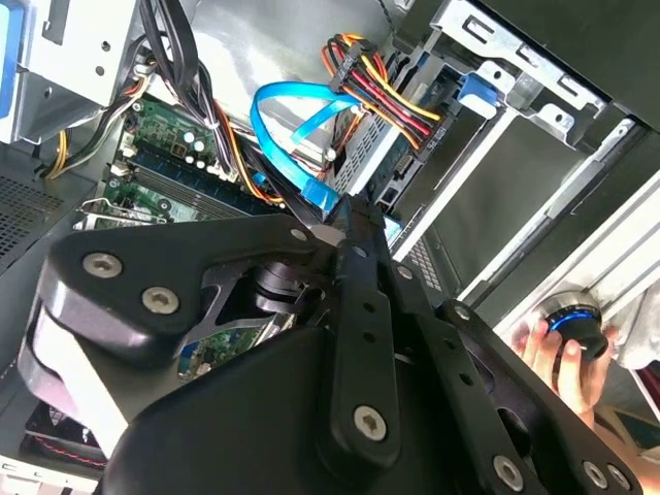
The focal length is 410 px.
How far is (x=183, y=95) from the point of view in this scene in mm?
242

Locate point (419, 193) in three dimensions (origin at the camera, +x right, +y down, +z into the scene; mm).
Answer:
(45, -26, 203)

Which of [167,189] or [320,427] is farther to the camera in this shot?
[167,189]

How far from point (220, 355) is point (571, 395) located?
37.5cm

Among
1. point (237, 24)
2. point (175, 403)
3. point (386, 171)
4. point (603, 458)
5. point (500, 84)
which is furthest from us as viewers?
point (237, 24)

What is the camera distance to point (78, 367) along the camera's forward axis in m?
0.065

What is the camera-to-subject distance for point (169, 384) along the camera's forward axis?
68 millimetres

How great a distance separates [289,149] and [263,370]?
22.3 cm

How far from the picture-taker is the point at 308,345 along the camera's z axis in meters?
0.082

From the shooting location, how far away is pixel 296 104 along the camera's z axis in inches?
12.89

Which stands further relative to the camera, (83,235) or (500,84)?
(500,84)

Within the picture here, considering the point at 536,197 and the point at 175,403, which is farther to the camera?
the point at 536,197

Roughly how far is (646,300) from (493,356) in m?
0.791

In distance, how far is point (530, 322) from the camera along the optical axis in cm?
45.5

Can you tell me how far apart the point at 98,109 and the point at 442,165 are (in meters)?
0.201

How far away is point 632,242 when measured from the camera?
410 mm

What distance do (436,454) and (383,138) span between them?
154 millimetres

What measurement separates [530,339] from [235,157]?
360 millimetres

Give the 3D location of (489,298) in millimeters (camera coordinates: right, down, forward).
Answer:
(85, 28, 215)

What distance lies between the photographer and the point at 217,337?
1.469 feet

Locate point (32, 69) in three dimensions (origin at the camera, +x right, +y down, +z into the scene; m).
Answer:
(-0.116, -0.069, 0.159)

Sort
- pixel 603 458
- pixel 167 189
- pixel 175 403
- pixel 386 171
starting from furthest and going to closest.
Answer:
1. pixel 167 189
2. pixel 386 171
3. pixel 603 458
4. pixel 175 403

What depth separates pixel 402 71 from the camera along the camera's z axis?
0.730ft
